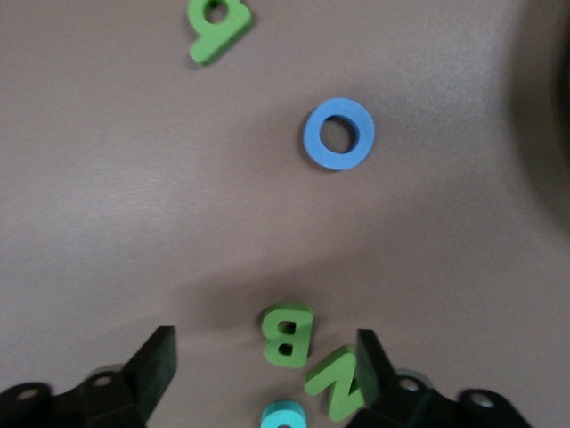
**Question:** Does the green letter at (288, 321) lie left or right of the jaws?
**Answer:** Right

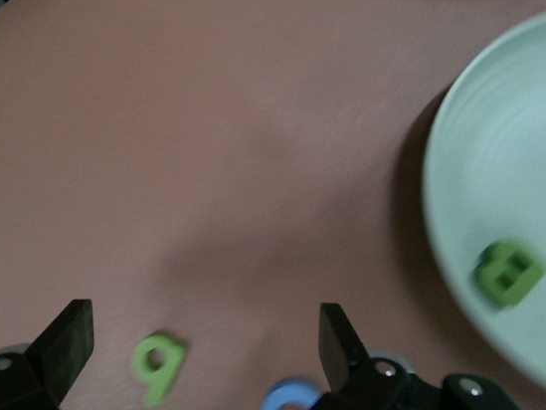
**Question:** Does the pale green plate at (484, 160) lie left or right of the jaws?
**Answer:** Right

